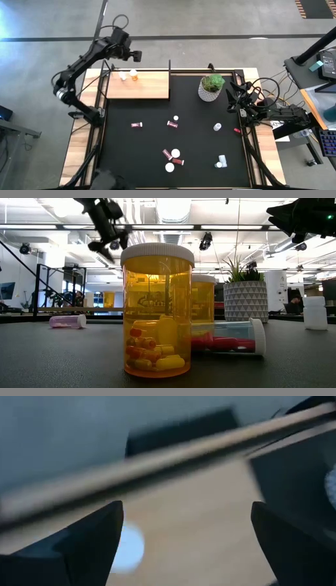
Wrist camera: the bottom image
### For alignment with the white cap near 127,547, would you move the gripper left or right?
left

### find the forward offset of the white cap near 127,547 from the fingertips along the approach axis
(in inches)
approximately 3.1 in

